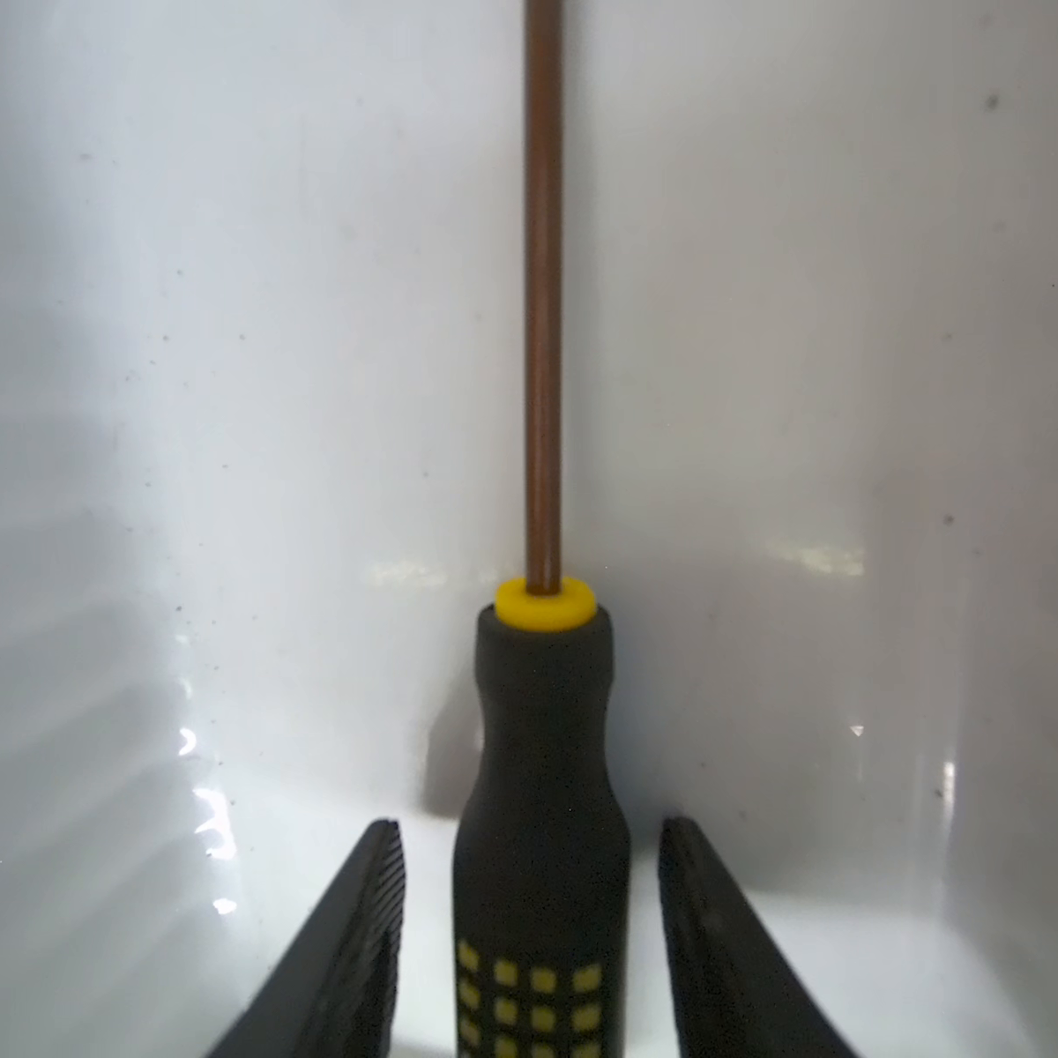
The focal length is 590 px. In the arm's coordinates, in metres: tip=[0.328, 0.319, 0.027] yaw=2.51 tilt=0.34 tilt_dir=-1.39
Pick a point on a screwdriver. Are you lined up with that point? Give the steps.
Screwdriver: at (541, 857)
Spot straight below the gripper: (542, 854)
Gap right in the image ~ 0.002 m
Gap up in the image ~ 0.010 m
Image right, in the arm's axes = (cos(yaw), sin(yaw)) = (cos(2.51), sin(2.51)) = (-0.807, 0.590)
Image up, in the arm's axes = (-sin(yaw), cos(yaw)) = (-0.590, -0.807)
Move = gap right * image right + gap up * image up = 0.002 * (-0.807, 0.590) + 0.010 * (-0.590, -0.807) = (-0.008, -0.007) m
New position = tip + move = (0.328, 0.319) + (-0.008, -0.007) = (0.320, 0.312) m
Distance to move = sqrt((-0.008)**2 + (-0.007)**2) = 0.011 m
Lined up (within 0.02 m)? 0.011 < 0.02, so yes
